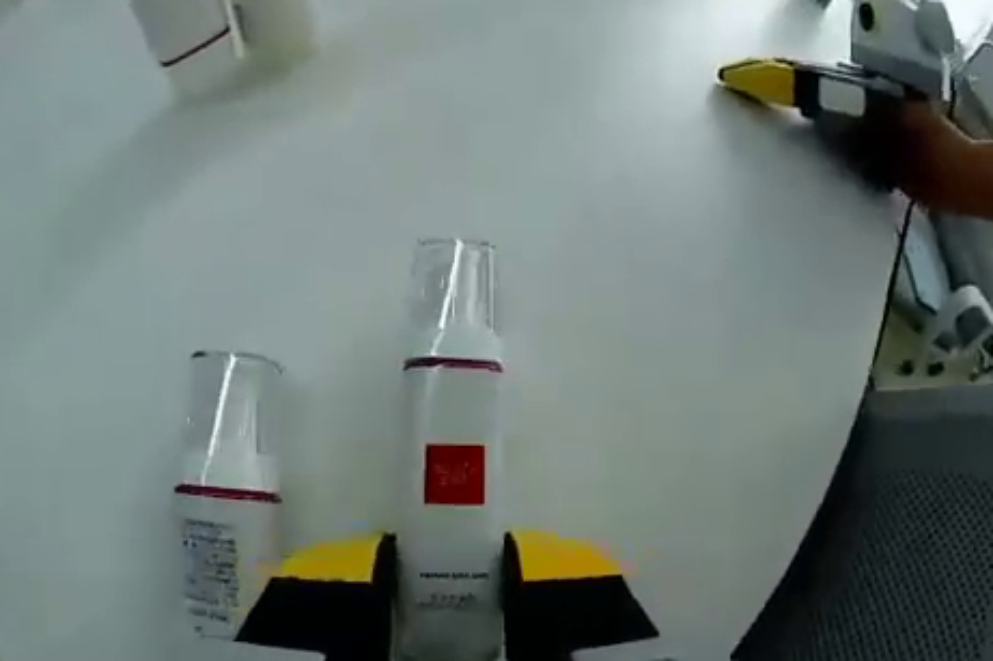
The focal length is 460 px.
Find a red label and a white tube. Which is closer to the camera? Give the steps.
Red label: at (455, 468), depth ≈ 10.5 cm
White tube: at (188, 16), depth ≈ 15.4 cm
Compare the depths: 10.5 < 15.4
Closer to the camera: red label
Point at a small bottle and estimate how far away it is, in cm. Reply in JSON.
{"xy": [231, 485], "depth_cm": 10.5}
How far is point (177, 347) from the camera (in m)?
0.145
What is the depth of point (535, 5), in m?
0.246
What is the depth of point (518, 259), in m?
0.164
